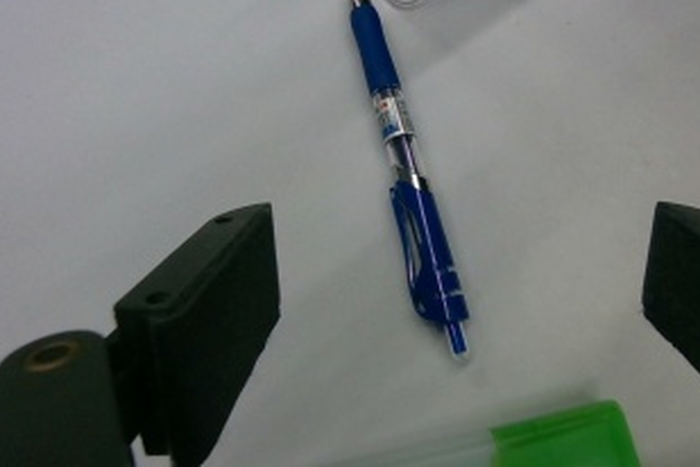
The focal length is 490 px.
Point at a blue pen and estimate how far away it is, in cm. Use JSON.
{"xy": [438, 302], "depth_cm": 15.5}
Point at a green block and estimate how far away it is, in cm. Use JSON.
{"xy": [578, 438], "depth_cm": 13.7}
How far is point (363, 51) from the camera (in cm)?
18.6
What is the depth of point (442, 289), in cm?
15.6
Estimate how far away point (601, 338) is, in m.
0.161
